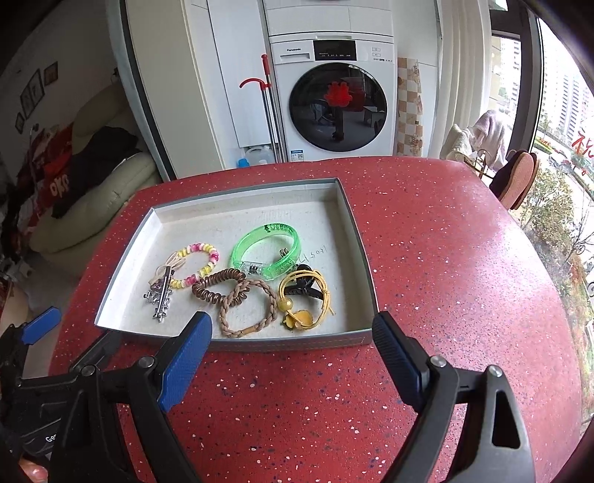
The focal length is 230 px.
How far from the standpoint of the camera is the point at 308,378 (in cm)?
16.7

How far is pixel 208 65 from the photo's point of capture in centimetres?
70.5

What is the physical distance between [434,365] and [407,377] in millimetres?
11

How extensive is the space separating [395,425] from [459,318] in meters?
0.12

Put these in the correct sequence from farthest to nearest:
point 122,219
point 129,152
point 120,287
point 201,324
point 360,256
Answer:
point 129,152
point 122,219
point 120,287
point 360,256
point 201,324

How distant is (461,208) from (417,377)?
32.6cm

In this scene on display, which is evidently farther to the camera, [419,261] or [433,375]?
[419,261]

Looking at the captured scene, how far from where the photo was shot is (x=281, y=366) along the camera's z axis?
0.580ft

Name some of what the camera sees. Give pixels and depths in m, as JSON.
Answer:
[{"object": "shallow grey tray", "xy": [350, 224], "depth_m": 0.239}, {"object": "red speckled table", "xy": [445, 260], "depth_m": 0.222}]

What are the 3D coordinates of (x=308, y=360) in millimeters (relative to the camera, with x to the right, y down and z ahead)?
(15, 90, 177)

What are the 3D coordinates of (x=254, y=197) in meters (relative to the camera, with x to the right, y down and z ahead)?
(-0.050, -0.078, 0.310)

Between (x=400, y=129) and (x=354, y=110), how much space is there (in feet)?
1.00

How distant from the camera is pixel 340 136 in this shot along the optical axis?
1.06 m

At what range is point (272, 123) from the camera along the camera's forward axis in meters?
0.88

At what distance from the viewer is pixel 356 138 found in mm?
1061

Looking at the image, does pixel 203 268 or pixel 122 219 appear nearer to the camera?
pixel 203 268

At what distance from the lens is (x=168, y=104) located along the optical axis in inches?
27.37

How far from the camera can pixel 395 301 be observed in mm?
202
